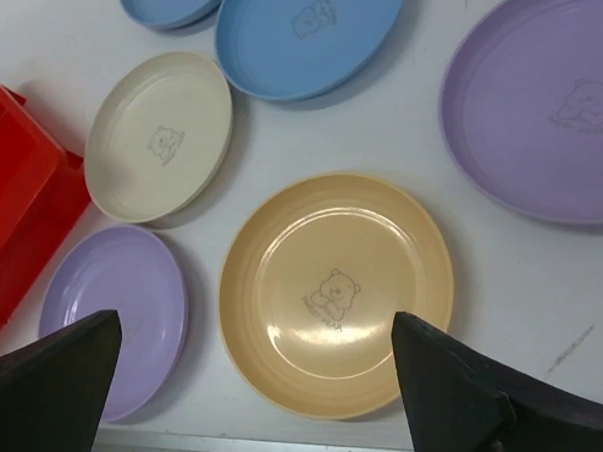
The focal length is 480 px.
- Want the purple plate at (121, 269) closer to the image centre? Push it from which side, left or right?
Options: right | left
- left
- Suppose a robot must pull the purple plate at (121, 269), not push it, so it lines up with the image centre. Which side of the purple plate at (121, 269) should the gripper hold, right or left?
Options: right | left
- right
